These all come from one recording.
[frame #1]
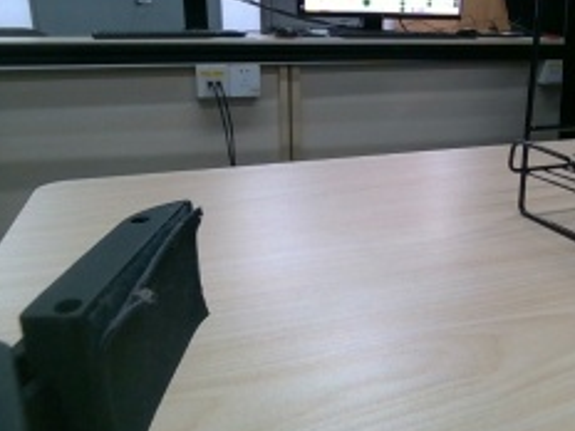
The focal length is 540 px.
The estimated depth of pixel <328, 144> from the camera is 1.51 metres.
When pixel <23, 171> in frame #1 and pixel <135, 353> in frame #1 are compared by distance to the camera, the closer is pixel <135, 353> in frame #1.
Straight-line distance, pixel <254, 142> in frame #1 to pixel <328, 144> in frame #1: 0.21 metres.
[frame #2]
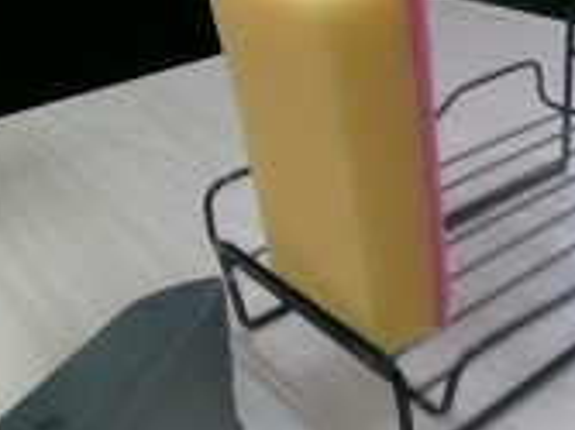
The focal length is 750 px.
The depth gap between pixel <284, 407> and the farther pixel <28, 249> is 0.14 metres.
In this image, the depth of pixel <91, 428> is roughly 0.07 metres.
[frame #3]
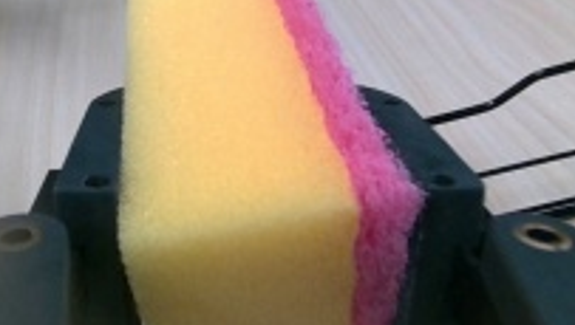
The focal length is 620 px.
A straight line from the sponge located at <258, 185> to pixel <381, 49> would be 0.28 metres long.
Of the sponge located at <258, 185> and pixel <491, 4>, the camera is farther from pixel <491, 4>.
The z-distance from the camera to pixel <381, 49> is 0.33 metres.
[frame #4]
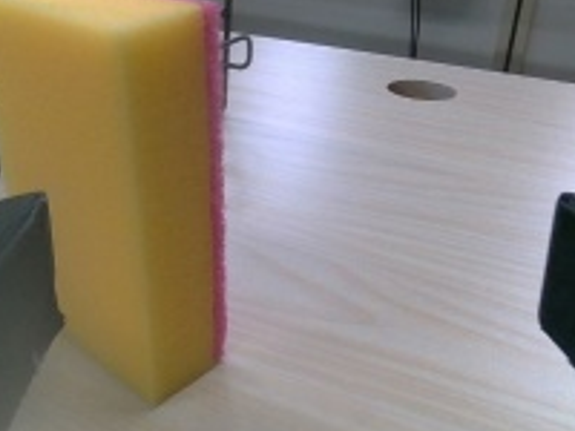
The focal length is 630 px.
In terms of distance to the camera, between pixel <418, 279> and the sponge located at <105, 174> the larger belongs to pixel <418, 279>.
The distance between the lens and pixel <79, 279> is 0.18 metres.
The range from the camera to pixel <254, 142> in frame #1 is 1.47 metres.
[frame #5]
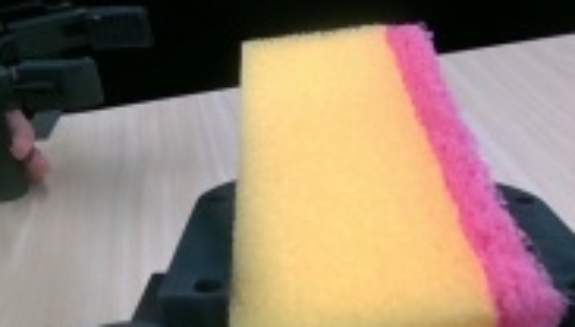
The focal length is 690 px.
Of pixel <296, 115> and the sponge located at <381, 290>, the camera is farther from pixel <296, 115>.
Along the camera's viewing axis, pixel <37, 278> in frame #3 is 0.06 metres out.
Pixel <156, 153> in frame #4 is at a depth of 0.14 metres.
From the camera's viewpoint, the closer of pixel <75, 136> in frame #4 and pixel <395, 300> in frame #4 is pixel <75, 136> in frame #4.
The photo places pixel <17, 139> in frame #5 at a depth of 0.42 metres.
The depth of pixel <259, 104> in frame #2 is 0.23 metres.
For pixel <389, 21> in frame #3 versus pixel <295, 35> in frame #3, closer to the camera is pixel <295, 35> in frame #3.
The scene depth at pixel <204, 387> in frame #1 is 0.22 metres.
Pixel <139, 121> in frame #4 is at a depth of 0.14 metres.
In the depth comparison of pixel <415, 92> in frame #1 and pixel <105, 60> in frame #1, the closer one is pixel <105, 60> in frame #1.
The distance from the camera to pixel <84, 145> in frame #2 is 0.52 metres.
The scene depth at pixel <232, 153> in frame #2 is 0.47 metres.
